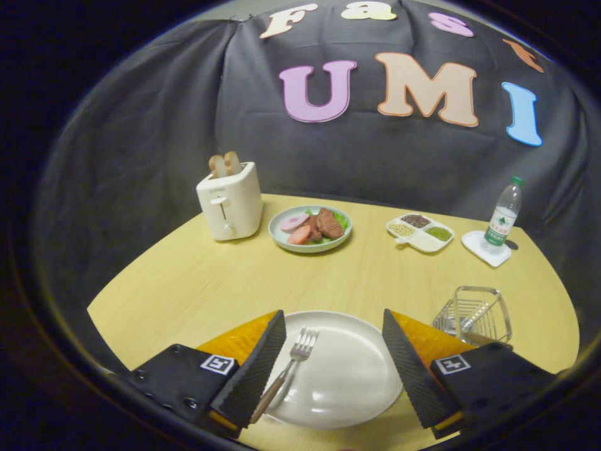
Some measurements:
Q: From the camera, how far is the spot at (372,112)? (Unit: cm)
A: 56.4 centimetres
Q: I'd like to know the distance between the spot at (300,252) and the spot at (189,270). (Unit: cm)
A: 27.7 centimetres
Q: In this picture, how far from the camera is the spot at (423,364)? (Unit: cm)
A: 5.7 centimetres
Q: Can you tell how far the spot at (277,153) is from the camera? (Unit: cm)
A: 79.8 centimetres
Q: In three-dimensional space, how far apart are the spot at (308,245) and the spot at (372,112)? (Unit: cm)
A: 54.4 centimetres
